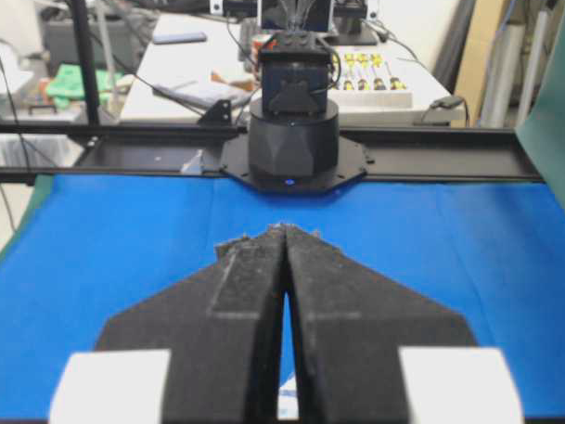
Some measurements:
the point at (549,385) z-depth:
500 millimetres
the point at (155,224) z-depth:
704 millimetres
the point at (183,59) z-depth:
1311 millimetres
